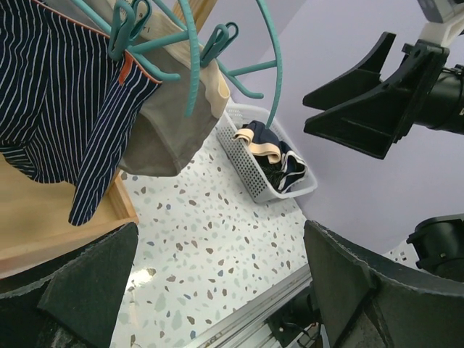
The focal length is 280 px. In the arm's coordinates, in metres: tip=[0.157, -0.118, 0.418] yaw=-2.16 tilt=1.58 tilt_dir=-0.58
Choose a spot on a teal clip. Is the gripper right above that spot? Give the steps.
Teal clip: at (221, 39)
Spot straight below the gripper: below the image
Error right in the image ≈ -0.010 m
Error up in the image ≈ 0.218 m
Image right, in the arm's axes = (cos(yaw), sin(yaw)) = (cos(-2.16), sin(-2.16)) = (-0.556, -0.831)
Image up, in the arm's axes = (-sin(yaw), cos(yaw)) = (0.831, -0.556)
Move = error right × image right + error up × image up = -0.010 × (-0.556, -0.831) + 0.218 × (0.831, -0.556) = (0.187, -0.113) m
New position = tip + move = (0.157, -0.118) + (0.187, -0.113) = (0.344, -0.231) m
Distance to move = √(0.187² + (-0.113)²) = 0.218 m
Lined up (within 0.02 m)? 0.218 ≥ 0.02, so no
